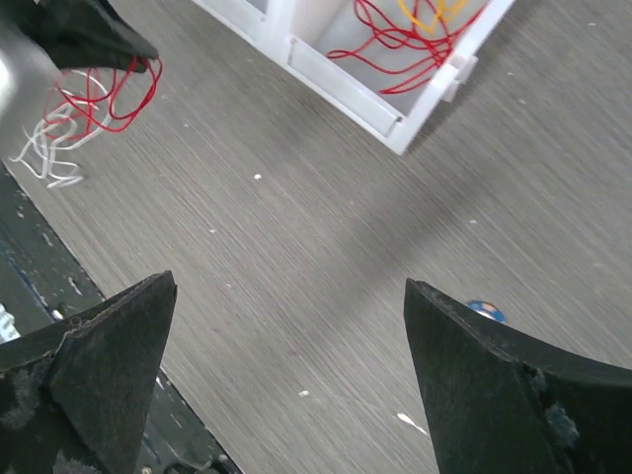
how far between the white three-bay tray at (347, 91) and the spot at (0, 354)
1) 15.8 cm
2) 26.4 cm
Answer: 2
Estimate how far the spot at (518, 55) lies from the spot at (545, 161) in the physical scene.
1) 0.9 cm
2) 3.8 cm
3) 1.8 cm
4) 7.8 cm
Answer: 4
Depth-wise, the white three-bay tray at (347, 91) or the spot at (496, 403): which comes first?
1) the spot at (496, 403)
2) the white three-bay tray at (347, 91)
Answer: 1
Can you tell how far the spot at (300, 388) is from the camera?
1) 36.0 cm
2) 25.1 cm
Answer: 1
What distance separates the spot at (300, 388) from the spot at (554, 411)?
1) 236.9 cm
2) 120.9 cm
3) 31.5 cm
4) 61.7 cm
Answer: 3
What's the depth to the spot at (545, 161)?
1) 8.3 cm
2) 30.9 cm
3) 4.3 cm
4) 16.1 cm
Answer: 2
Based on this photo, what's the distance between the spot at (496, 403) and the spot at (132, 171)?
1) 37.4 cm
2) 13.1 cm
3) 63.2 cm
4) 22.1 cm
Answer: 1
Need the camera-distance difference: the spot at (132, 171) minus the spot at (518, 55).
1) 1.8 cm
2) 3.6 cm
3) 7.5 cm
4) 0.9 cm
Answer: 3
